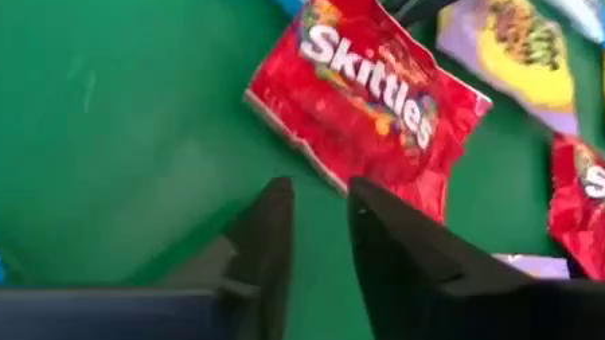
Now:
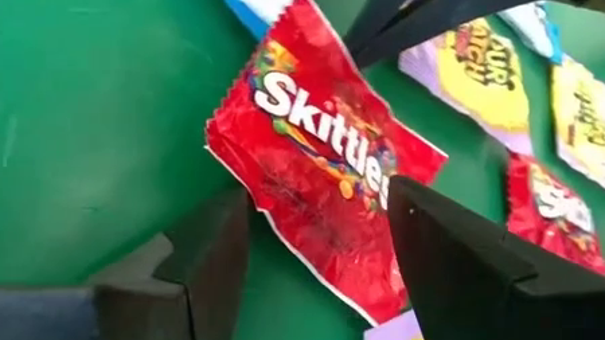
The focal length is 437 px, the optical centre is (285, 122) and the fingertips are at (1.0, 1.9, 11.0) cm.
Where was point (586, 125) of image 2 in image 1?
out of view
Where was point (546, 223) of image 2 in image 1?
[593, 203]
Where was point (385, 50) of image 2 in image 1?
[425, 8]
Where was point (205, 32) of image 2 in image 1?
[252, 20]
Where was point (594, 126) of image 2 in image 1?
out of view
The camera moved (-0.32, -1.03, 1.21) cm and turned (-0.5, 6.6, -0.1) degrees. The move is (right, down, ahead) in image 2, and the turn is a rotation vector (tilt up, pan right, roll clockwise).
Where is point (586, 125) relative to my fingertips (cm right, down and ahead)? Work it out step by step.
Match in image 1: out of view, so can't triangulate
Estimated depth ≈ 25.4 cm
Right of the camera ≈ 17.7 cm
Down from the camera ≈ 0.2 cm
From the fingertips = (right, down, depth) - fingertips = (17.7, 0.2, 25.4) - (1.0, 1.9, 11.0) = (16.7, -1.7, 14.4) cm
Would the fingertips close on that exact spot? no
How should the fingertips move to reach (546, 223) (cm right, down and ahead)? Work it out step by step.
Match in image 1: (593, 203)
Lens distortion: small
Corrected for the turn = (593, 203) rotated by (0.5, -6.6, 0.1) degrees = (523, 194)
Parallax in y = 194 - 223 = -29 px
Pixels from centre = 194 - 122 = 72 px
Depth = (focal length * move down - pixels from centre * move ahead) / parallax = (437 * (-1.03) - 72 * 1.21) / (-29) = (-450.11 - 87.12) / (-29) = -537.23 / (-29) = 18.5 cm
Right of the camera ≈ 11.2 cm
Down from the camera ≈ 4.4 cm
From the fingertips = (right, down, depth) - fingertips = (11.2, 4.4, 18.5) - (1.0, 1.9, 11.0) = (10.2, 2.5, 7.5) cm
Would the fingertips close on that exact spot? no
